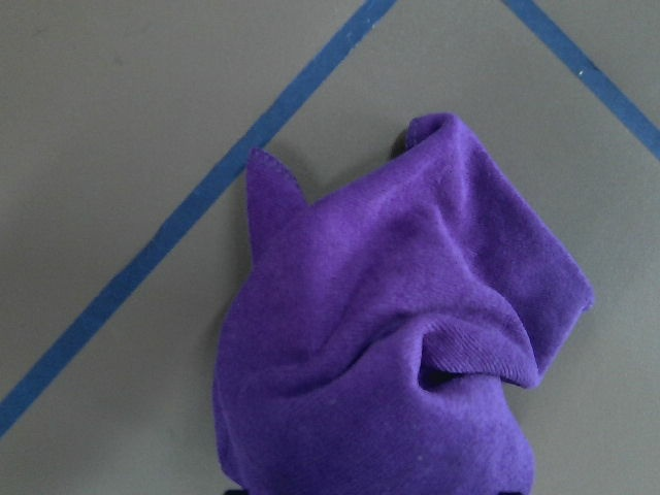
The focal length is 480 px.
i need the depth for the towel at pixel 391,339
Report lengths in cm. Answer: The towel at pixel 391,339 sits about 14.6 cm away.
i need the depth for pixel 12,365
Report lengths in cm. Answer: Pixel 12,365 sits about 19.6 cm away.
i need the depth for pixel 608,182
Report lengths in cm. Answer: Pixel 608,182 sits about 22.0 cm away.
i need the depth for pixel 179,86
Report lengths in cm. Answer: Pixel 179,86 sits about 19.8 cm away.
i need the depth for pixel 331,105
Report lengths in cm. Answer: Pixel 331,105 sits about 20.5 cm away.
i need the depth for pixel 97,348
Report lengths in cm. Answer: Pixel 97,348 sits about 19.9 cm away.
